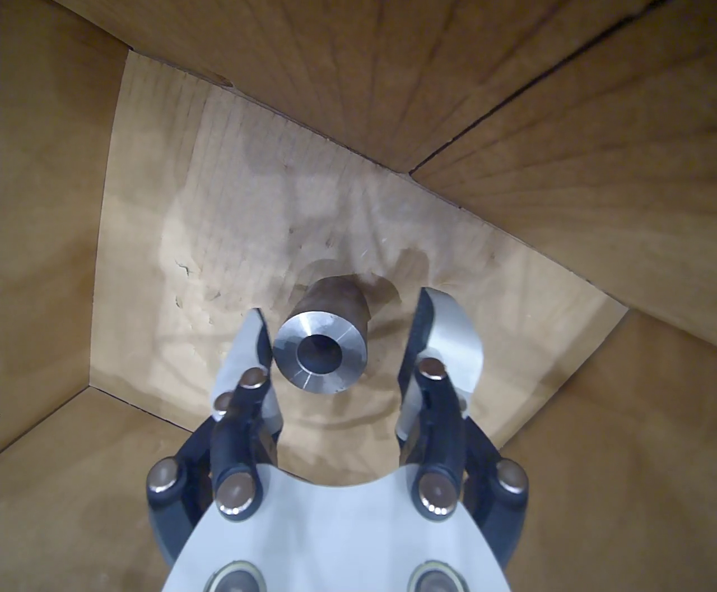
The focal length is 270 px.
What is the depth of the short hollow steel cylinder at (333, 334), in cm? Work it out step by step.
True size ≈ 3.3 cm
Endpoints: (278, 331), (366, 337)
Apparent size = √((366 - 278)² + (337 - 331)²) = 88 px
Depth = focal length · true size / apparent size = 270 · 3.3 / 88 = 10.1 cm
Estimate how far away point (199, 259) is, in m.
0.151
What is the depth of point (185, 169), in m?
0.133
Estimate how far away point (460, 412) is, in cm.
7.6
